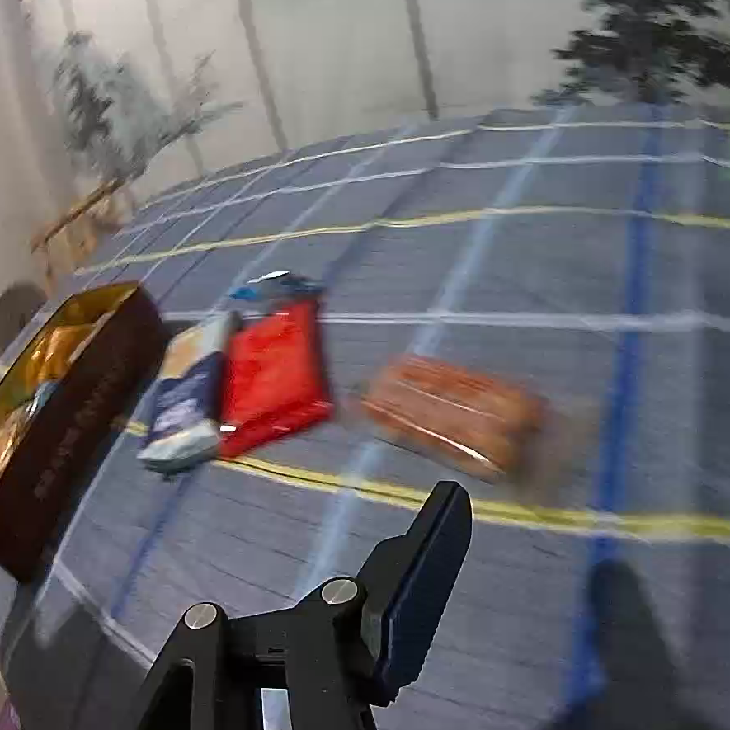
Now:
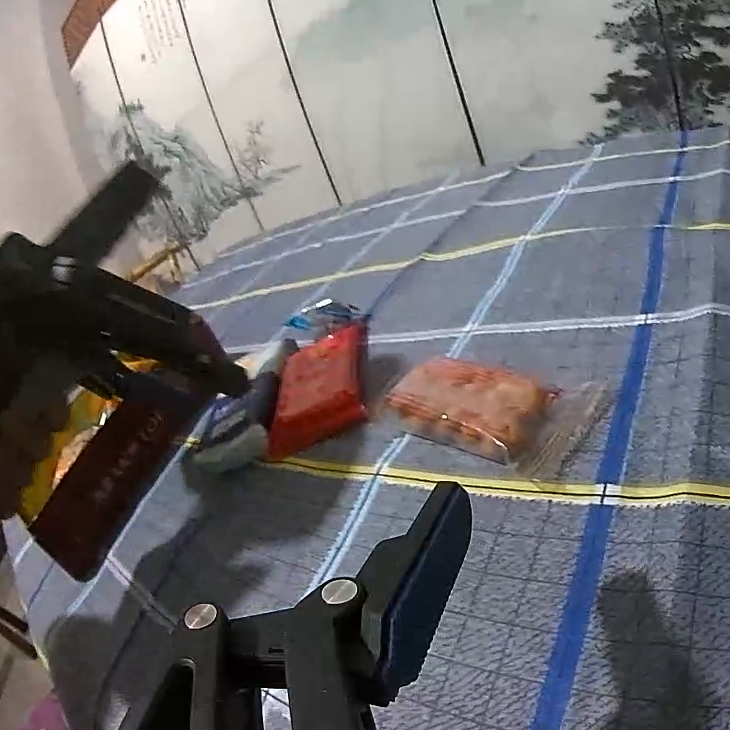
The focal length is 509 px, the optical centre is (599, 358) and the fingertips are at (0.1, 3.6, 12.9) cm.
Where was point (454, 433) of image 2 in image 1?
[434, 447]
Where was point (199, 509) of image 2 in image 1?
[149, 512]
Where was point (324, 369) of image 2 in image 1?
[279, 353]
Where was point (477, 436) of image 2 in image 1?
[461, 453]
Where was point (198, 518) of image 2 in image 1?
[149, 523]
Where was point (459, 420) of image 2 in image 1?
[440, 434]
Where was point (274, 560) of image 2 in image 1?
[239, 580]
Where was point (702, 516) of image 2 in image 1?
[703, 551]
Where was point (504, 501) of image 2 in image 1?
[495, 525]
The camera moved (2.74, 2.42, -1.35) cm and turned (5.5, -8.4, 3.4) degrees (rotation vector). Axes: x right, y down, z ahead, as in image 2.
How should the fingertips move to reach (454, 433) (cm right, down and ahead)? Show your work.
In image 1: (434, 447)
Lens distortion: small
Corrected for the turn = (434, 447) rotated by (-5.5, 8.4, -3.4) degrees = (517, 502)
Disparity in y = 502 - 433 = 69 px
Pixels from centre = 502 - 358 = 144 px
Depth = (focal length · move down - pixels from centre · move ahead) / disparity = (509 · 2.42 - 144 · (-1.35)) / 69 = (1231.78 - (-194.4)) / 69 = 1426.18 / 69 = 20.7 cm
Right of the camera ≈ -6.1 cm
Down from the camera ≈ 3.1 cm
From the fingertips = (right, down, depth) - fingertips = (-6.1, 3.1, 20.7) - (0.1, 3.6, 12.9) = (-6.2, -0.5, 7.8) cm
Would closing now pinch that exact spot? no
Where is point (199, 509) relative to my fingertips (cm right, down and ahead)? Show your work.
In image 1: (149, 512)
Lens distortion: too large to triangulate
Depth ≈ 21.0 cm
Right of the camera ≈ -22.5 cm
Down from the camera ≈ 8.4 cm
From the fingertips = (right, down, depth) - fingertips = (-22.5, 8.4, 21.0) - (0.1, 3.6, 12.9) = (-22.6, 4.8, 8.1) cm
Would closing now pinch that exact spot? no
